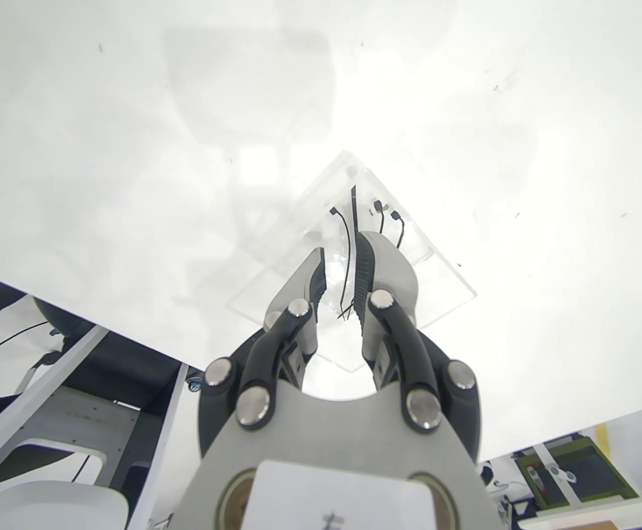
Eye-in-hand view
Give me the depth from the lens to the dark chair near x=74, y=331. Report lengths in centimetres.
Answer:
55.1
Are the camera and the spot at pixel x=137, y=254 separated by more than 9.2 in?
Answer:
No.
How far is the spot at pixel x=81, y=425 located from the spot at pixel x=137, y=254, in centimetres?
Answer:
59.0
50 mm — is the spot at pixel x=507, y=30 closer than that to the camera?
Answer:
No.
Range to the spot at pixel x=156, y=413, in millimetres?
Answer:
541
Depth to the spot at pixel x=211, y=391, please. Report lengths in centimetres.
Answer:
6.5
